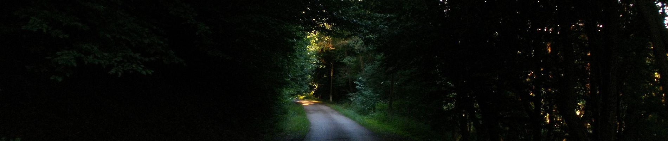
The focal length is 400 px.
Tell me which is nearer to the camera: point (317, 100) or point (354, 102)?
point (354, 102)

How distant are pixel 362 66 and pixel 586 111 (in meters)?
22.0

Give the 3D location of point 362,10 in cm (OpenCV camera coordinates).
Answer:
(86, -181, 1197)

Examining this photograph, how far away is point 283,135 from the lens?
1595cm

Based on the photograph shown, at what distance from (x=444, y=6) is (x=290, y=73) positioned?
31.8ft

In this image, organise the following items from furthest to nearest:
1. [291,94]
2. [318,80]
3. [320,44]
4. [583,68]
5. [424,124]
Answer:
[318,80] > [320,44] > [291,94] > [424,124] > [583,68]

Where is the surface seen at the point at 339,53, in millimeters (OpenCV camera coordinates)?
(508, -1523, 34750)

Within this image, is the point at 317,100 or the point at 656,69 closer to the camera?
the point at 656,69

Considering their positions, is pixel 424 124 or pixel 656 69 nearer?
pixel 656 69

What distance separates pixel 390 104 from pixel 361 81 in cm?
863

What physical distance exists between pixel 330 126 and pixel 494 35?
12675 millimetres

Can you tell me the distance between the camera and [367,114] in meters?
28.8

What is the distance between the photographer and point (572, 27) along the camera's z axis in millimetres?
6719

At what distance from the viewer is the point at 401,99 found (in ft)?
66.8

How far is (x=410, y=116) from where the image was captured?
1603 cm

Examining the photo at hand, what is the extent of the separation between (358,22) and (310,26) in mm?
1393

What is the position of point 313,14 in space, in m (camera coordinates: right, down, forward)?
(-0.50, -1.39, 9.88)

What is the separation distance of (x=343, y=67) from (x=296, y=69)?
66.3ft

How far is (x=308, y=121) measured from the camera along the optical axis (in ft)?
72.5

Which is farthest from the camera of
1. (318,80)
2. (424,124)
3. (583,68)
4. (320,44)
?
(318,80)

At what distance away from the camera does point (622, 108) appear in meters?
7.80

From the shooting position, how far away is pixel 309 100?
5612 centimetres

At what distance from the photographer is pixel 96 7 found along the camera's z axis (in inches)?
192
